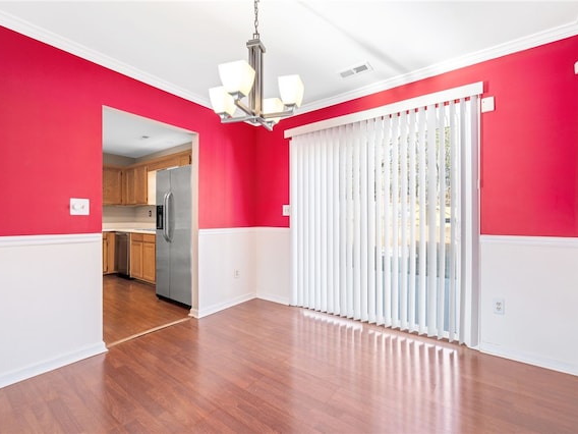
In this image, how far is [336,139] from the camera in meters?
3.29

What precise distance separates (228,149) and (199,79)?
973 mm

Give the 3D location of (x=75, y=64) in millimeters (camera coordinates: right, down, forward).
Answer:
(-1749, -1250, 2366)

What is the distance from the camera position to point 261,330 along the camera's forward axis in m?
2.87

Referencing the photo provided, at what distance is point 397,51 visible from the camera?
2.39m

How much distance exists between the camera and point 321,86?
3.04 meters

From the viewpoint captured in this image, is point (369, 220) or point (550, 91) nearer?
point (550, 91)

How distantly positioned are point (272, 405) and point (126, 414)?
2.78 ft

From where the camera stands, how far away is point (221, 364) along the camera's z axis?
2214 millimetres

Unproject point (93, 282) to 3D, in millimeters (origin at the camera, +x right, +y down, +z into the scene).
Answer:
(-1665, 559, 2447)

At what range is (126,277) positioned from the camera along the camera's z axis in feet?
17.7

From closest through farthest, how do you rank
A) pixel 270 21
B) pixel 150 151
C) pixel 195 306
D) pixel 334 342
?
pixel 270 21 < pixel 334 342 < pixel 195 306 < pixel 150 151

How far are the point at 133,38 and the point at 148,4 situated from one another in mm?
454

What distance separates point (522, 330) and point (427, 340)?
2.37ft

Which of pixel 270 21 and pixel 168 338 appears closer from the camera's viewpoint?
pixel 270 21

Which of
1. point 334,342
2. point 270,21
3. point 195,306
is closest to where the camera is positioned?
point 270,21

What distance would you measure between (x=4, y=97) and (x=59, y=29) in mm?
640

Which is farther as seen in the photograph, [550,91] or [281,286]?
[281,286]

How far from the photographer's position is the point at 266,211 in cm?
403

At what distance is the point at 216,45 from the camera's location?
92.2 inches

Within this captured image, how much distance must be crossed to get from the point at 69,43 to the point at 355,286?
3.39 meters

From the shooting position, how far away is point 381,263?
291 cm

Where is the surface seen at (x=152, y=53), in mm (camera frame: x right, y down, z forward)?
(-1173, -1403, 2454)
